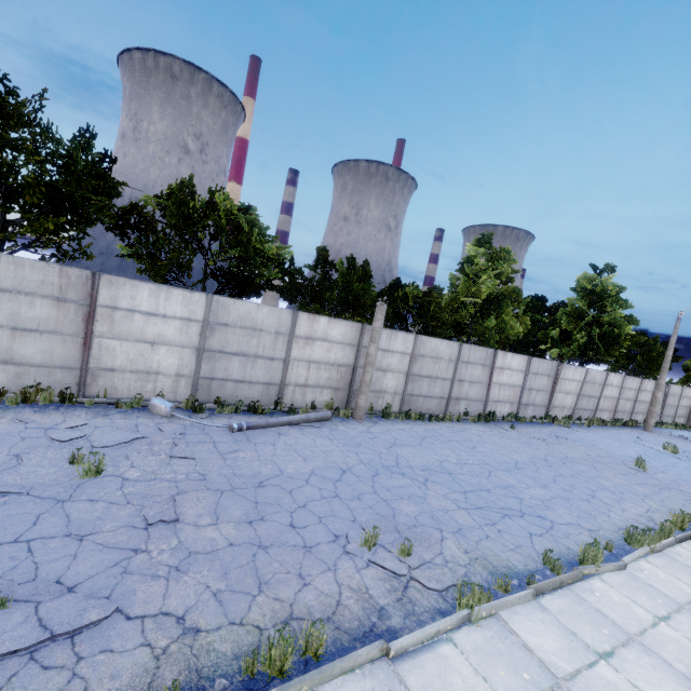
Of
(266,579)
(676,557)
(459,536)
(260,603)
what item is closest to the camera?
(260,603)

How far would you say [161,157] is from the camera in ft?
214

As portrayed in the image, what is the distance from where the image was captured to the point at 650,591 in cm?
648

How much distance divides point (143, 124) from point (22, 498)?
264 ft

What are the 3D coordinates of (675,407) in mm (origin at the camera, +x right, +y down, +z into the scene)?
(29953, 5638, 31375)

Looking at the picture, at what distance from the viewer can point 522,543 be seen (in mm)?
7215

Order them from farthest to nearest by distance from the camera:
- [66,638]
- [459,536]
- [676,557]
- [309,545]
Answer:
[676,557] > [459,536] > [309,545] > [66,638]

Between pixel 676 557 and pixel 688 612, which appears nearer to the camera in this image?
pixel 688 612

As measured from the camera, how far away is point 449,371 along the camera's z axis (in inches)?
671

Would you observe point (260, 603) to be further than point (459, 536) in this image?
No

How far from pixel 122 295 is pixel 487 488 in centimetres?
1186

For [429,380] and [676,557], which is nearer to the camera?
[676,557]

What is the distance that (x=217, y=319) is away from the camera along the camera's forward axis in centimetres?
1155

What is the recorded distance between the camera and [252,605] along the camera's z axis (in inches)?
177

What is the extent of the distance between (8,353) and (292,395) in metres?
8.24

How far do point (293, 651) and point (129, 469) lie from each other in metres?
4.97

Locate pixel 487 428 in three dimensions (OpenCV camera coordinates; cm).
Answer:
(684, 398, 1664)

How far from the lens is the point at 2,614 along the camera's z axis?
375 cm

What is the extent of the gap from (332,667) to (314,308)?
587 inches

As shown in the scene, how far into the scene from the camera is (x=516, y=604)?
5.38 meters

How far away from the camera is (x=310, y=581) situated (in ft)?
16.7

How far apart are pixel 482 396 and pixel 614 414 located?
14918 millimetres

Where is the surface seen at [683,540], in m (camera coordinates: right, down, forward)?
(8.57, 4.94, 8.75)
